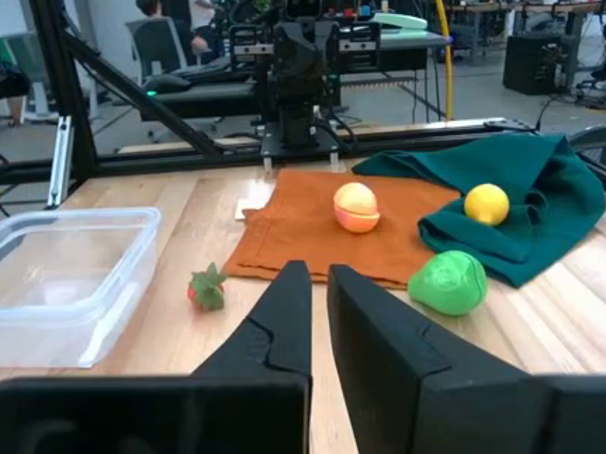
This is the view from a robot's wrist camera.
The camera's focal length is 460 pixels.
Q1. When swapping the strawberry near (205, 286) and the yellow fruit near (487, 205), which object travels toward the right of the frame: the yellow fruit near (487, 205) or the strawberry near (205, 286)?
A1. The strawberry.

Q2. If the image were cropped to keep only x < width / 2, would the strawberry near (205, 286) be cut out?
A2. No.

